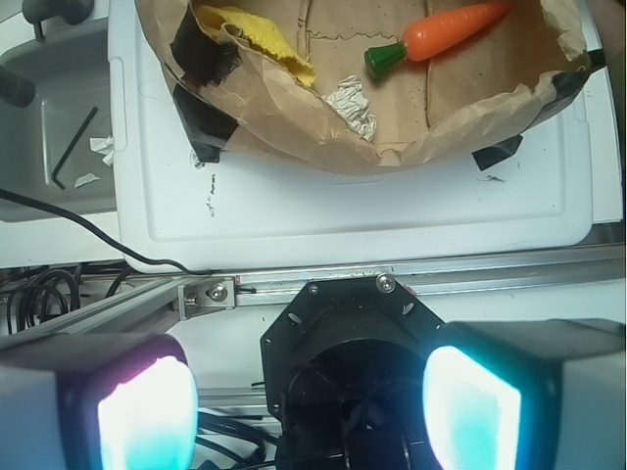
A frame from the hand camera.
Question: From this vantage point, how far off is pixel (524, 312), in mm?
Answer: 262 mm.

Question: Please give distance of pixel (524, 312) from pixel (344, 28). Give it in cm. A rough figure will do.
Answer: 27 cm.

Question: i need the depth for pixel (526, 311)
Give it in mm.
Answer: 262 mm.

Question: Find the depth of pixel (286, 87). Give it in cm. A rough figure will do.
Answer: 15 cm.

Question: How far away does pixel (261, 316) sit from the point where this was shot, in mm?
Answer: 285 mm.

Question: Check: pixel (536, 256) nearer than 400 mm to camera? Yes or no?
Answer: Yes.

